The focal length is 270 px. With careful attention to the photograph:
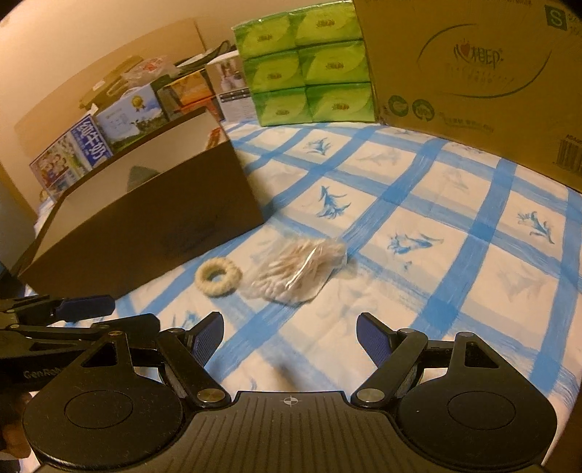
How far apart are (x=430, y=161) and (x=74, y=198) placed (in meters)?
0.62

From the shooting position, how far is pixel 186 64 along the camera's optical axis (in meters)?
1.10

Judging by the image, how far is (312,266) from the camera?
23.7 cm

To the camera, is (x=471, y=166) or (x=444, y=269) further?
(x=471, y=166)

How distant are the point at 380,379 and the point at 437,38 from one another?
412 millimetres

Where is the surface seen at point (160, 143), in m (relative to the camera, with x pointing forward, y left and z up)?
(0.426, 0.235, 0.196)

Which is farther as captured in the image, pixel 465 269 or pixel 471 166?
pixel 471 166

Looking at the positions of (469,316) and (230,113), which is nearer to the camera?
(469,316)

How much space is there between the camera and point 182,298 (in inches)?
11.16

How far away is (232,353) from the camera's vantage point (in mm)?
226

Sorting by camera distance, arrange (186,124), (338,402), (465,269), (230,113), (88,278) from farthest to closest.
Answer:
(230,113) → (186,124) → (88,278) → (465,269) → (338,402)

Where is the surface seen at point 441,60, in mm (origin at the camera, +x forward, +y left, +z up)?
(267, -213, 269)

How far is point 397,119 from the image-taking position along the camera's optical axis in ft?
1.35

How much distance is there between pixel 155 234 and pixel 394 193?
0.924ft

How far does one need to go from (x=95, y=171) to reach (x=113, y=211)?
26.3 centimetres

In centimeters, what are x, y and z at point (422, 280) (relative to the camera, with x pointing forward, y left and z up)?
(22.2, -11.7, -2.6)

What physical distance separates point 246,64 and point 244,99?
111 millimetres

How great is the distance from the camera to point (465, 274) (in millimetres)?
211

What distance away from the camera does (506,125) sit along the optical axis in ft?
0.84

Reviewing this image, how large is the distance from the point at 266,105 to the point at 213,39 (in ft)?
4.44

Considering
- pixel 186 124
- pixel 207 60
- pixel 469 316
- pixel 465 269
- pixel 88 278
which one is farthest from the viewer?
pixel 207 60

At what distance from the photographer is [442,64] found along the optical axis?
0.27 m

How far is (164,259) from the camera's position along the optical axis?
307mm
